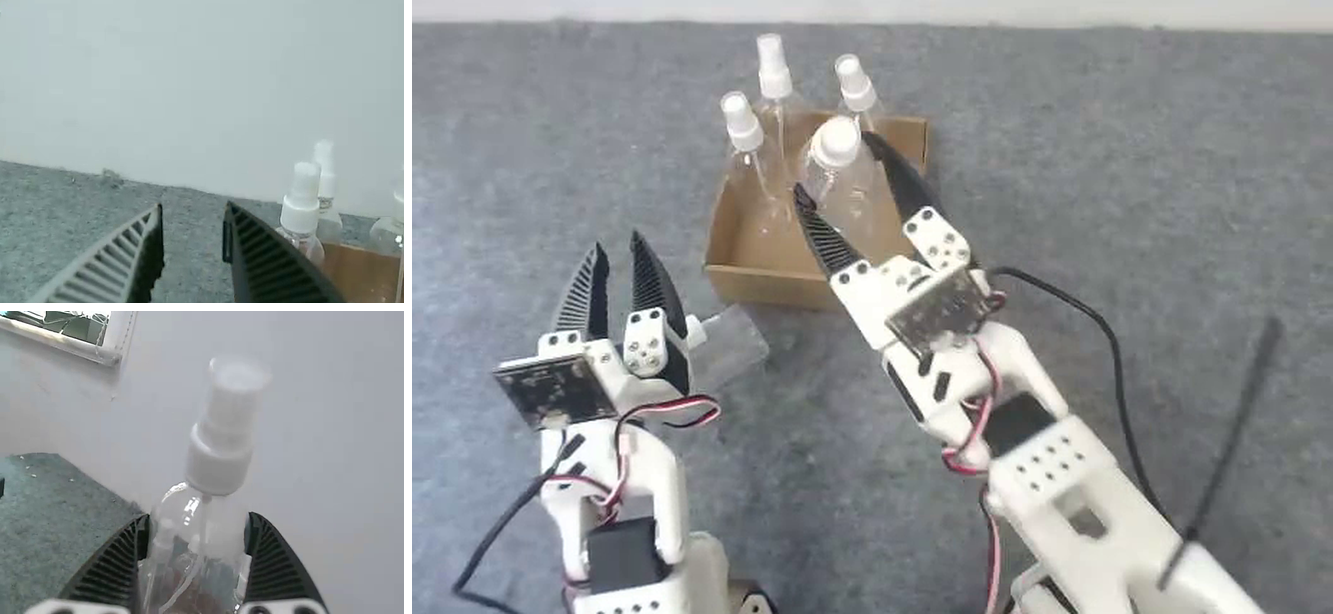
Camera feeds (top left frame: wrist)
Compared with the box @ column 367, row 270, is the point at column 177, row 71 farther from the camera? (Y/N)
Y

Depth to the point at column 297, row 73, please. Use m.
About 0.445 m from the camera.

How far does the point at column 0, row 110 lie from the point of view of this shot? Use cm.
Somewhere near 52.9 cm.

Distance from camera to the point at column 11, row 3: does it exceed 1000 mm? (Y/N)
N

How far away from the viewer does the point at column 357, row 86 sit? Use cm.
43.9 cm from the camera.

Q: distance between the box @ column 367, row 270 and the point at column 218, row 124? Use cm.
23.0 cm

